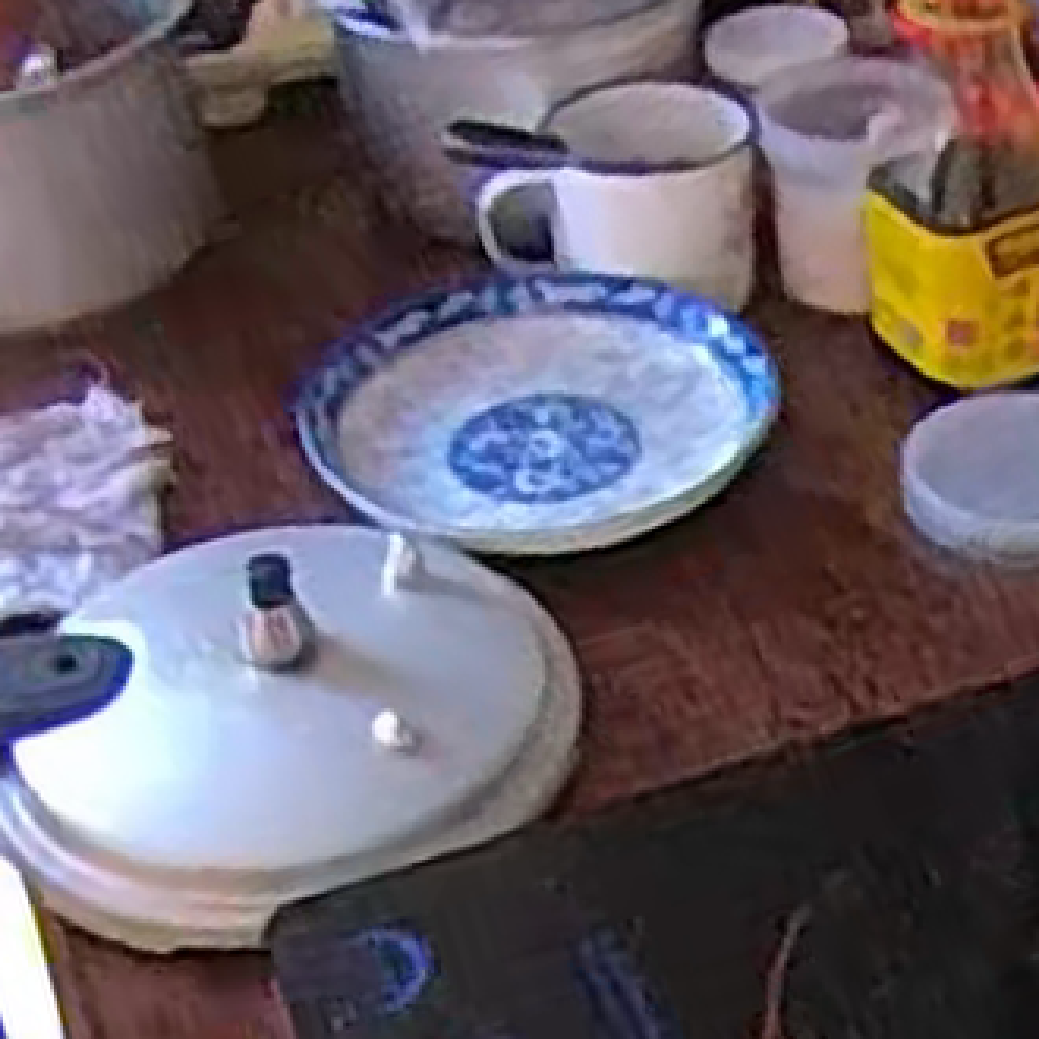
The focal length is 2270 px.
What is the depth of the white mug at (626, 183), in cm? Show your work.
Opposite edges: (475, 198), (756, 196)
Actual size ≈ 14.1 cm
Apparent size = √((756 - 475)² + (198 - 196)²) = 281 px
Distance from the camera = focal length × actual size / apparent size = 2270 × 14.1 / 281 = 113.9 cm
